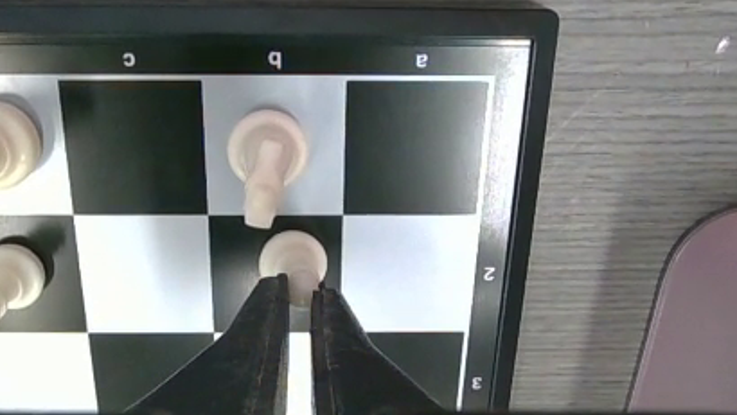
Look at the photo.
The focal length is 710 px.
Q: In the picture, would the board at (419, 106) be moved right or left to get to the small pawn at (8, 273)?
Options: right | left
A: left
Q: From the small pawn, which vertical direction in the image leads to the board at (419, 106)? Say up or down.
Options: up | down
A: up
